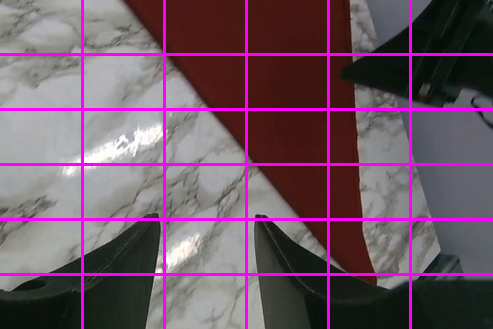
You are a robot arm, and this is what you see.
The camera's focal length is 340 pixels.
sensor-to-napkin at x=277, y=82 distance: 43.1 centimetres.
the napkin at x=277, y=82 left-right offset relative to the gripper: Right: 8.0 centimetres.
